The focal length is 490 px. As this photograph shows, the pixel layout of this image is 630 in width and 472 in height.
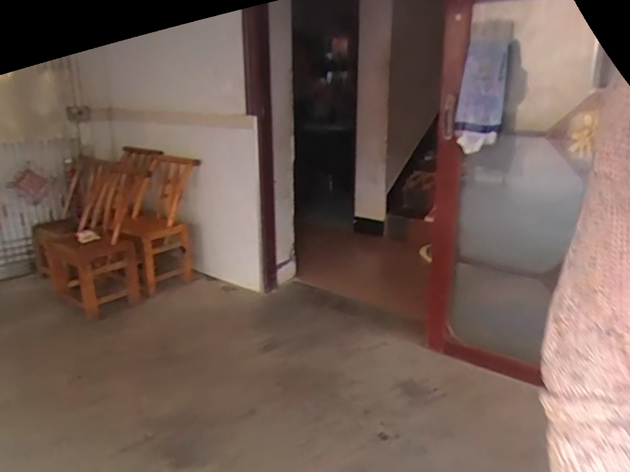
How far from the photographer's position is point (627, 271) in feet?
0.868

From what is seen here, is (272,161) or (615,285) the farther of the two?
(272,161)

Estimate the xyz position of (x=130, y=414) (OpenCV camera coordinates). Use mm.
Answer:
(-641, 621, 1692)

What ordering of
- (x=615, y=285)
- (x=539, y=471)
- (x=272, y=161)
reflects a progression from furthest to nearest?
(x=272, y=161) > (x=539, y=471) > (x=615, y=285)

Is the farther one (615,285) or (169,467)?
(169,467)

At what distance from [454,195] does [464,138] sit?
0.230 meters

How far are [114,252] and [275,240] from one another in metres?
0.851

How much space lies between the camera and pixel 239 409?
5.664 ft

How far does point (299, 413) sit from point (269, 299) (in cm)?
96.2

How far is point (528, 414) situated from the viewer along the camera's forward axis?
163.4 centimetres

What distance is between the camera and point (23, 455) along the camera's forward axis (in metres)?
1.469

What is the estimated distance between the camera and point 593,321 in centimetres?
30.0

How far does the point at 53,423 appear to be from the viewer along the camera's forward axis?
1.627 m

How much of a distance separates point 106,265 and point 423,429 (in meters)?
1.868

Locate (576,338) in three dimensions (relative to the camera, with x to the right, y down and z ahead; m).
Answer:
(0.168, 0.066, 0.313)

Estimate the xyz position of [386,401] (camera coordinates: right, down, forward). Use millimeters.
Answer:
(261, 599, 1766)

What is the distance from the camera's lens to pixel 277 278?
8.809ft

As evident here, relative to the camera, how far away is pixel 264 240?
2556 millimetres

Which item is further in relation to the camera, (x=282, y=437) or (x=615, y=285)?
(x=282, y=437)

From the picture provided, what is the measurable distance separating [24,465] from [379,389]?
117.7 centimetres

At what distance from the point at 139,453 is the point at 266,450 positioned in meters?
0.396

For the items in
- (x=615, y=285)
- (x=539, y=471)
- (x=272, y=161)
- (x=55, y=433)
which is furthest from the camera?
(x=272, y=161)

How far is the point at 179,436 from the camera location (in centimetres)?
160.1
